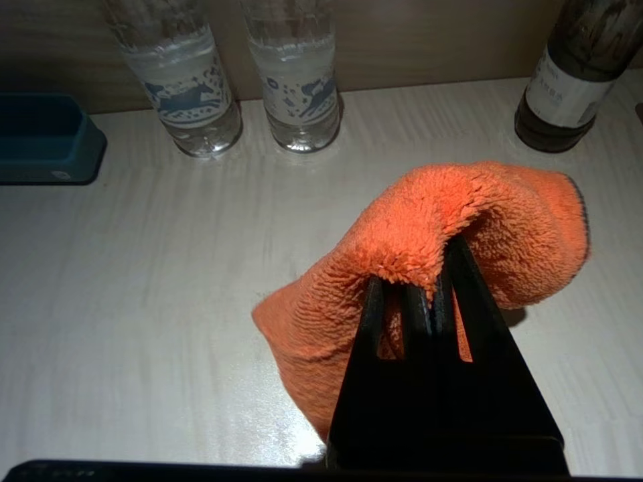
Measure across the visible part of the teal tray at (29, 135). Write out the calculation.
Physical size ≈ 7.5 cm
Edge pixels: (29, 92), (29, 185)
Size in the image = 185 - 92 = 93 px
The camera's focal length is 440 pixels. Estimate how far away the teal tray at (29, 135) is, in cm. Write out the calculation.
Depth = focal length * physical size / size in the image = 440 * 7.5 / 93 = 35.5 cm
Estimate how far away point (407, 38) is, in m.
0.382
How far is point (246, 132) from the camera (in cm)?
40.6
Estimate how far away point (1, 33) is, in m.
0.320
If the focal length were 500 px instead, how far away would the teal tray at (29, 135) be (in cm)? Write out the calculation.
Depth = focal length * physical size / size in the image = 500 * 7.5 / 93 = 40.3 cm
